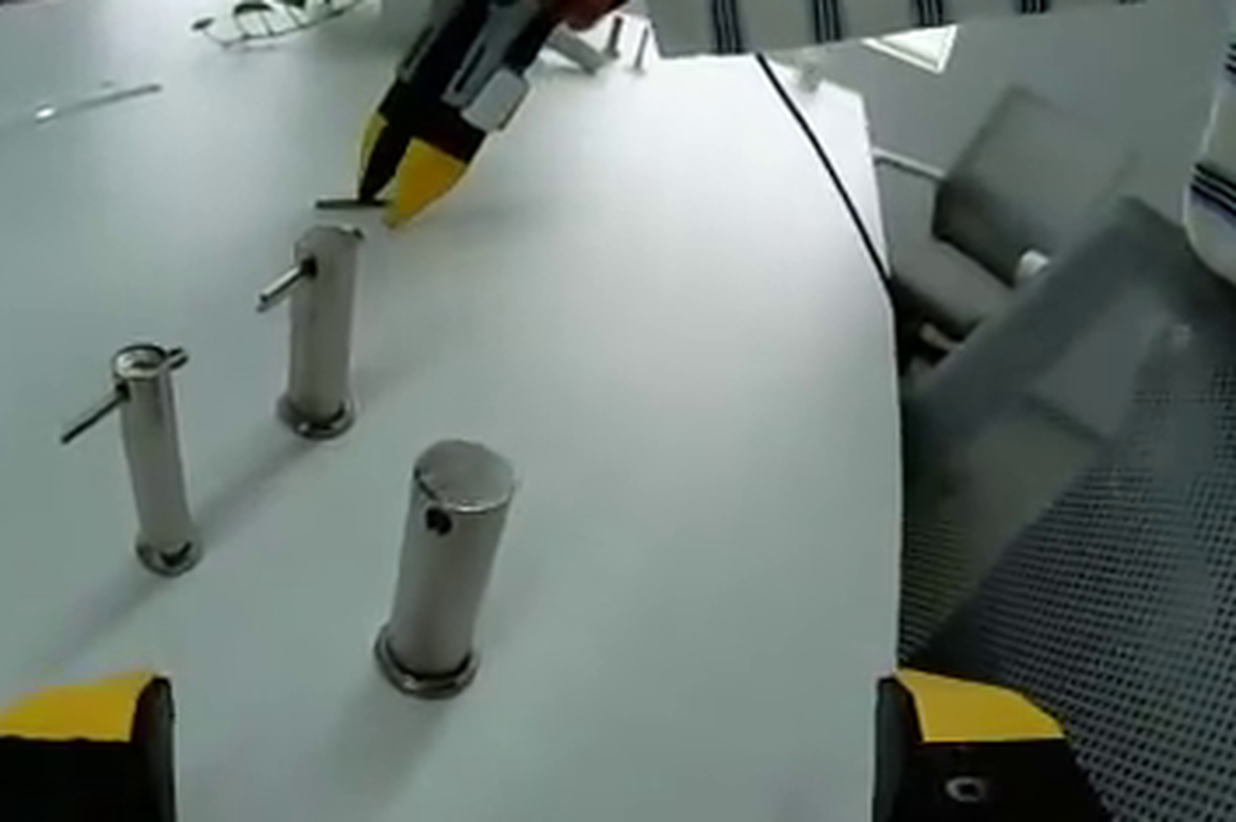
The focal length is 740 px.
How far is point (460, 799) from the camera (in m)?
0.14
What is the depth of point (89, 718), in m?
0.09
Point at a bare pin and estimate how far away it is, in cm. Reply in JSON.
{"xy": [446, 564], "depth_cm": 14.2}
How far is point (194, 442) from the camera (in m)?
0.22
